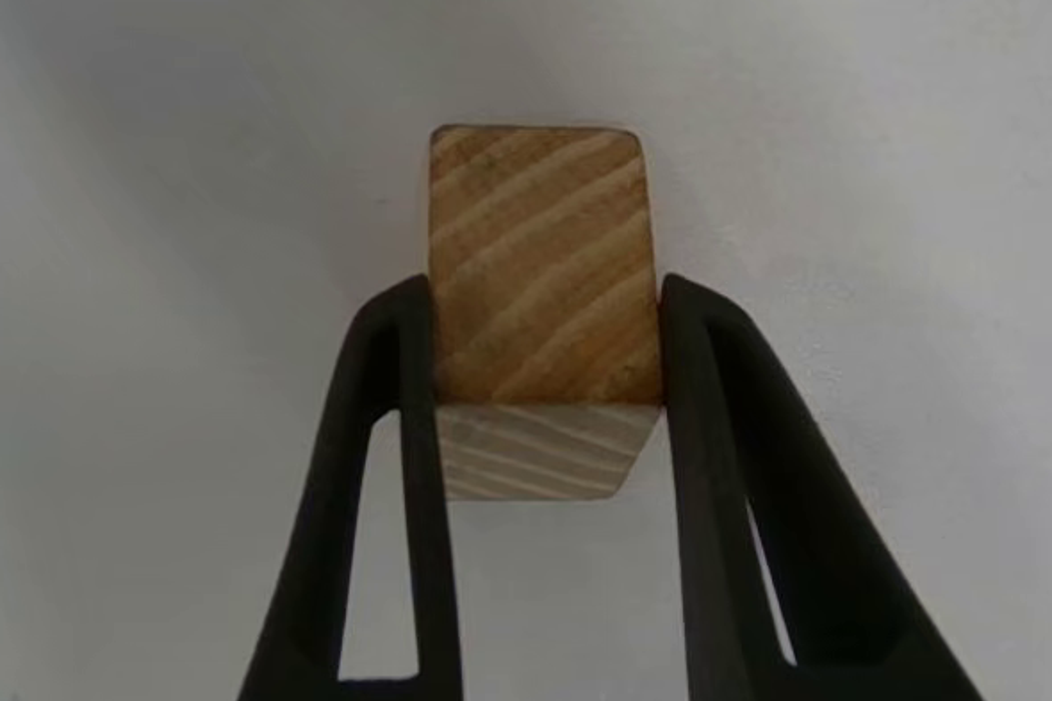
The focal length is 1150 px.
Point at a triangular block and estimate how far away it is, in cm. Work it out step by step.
Position in the image: (544, 263)
Opposite edges: (434, 316), (656, 306)
Size in pixels = sqrt((656 - 434)^2 + (316 - 306)^2) = 222 px
Physical size: about 2.3 cm
Depth = focal length * physical size / size in pixels = 1150 * 2.3 / 222 = 11.9 cm
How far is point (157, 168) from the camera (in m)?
0.134
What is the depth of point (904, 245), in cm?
14.8
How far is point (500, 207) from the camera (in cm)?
12.2
